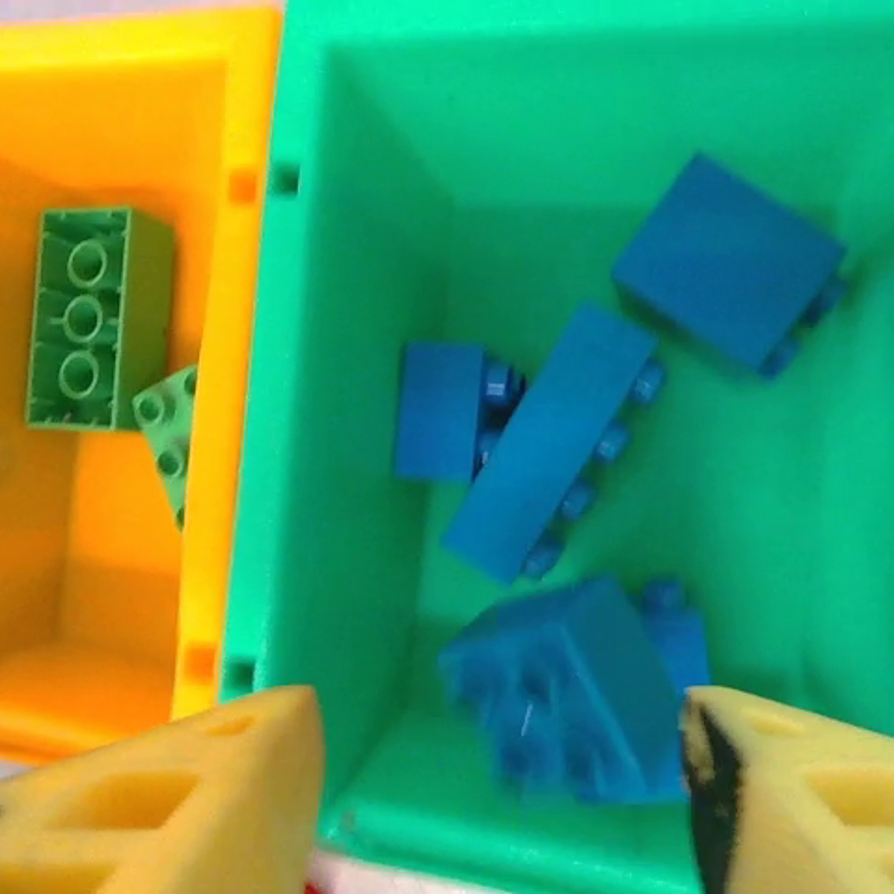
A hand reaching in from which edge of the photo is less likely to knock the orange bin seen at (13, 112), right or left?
Right.

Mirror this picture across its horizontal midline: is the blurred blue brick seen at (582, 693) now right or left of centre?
Right.

